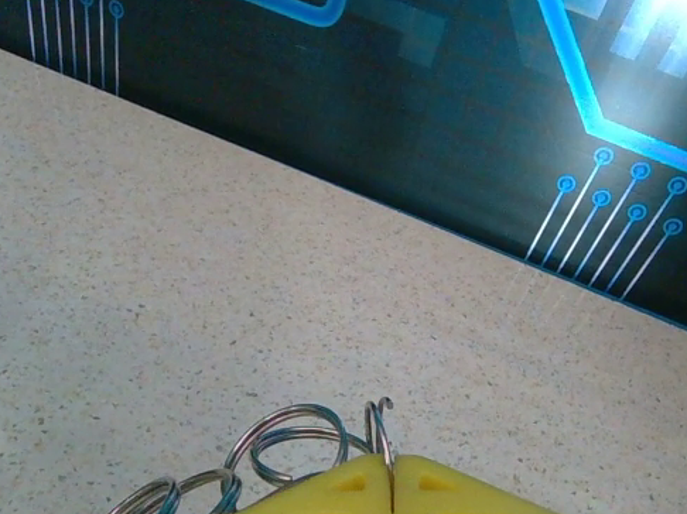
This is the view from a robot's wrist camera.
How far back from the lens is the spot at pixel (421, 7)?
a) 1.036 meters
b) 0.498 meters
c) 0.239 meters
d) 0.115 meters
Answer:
b
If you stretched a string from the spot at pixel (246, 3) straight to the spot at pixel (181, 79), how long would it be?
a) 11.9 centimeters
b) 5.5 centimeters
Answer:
a
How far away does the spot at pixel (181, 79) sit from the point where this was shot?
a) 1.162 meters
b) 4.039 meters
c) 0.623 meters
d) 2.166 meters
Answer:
c
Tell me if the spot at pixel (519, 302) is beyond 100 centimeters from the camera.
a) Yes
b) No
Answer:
b
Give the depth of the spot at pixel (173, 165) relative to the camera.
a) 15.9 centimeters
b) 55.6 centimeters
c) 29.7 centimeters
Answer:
b
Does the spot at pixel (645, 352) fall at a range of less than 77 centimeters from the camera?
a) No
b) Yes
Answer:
b
